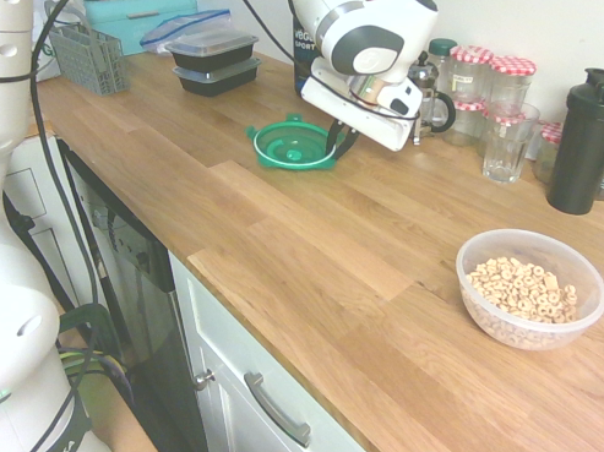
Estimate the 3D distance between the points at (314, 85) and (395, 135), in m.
0.16
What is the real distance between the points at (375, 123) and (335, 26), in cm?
21.5
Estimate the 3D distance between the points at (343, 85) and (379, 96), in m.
0.07
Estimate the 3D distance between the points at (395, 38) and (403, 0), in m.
0.05
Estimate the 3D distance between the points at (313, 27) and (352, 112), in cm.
18.5
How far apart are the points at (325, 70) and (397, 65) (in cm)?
13.0
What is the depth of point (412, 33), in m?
0.67
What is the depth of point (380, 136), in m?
0.81
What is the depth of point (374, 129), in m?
0.81
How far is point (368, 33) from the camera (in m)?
0.62
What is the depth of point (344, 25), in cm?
62.4
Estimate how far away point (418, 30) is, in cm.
67.2
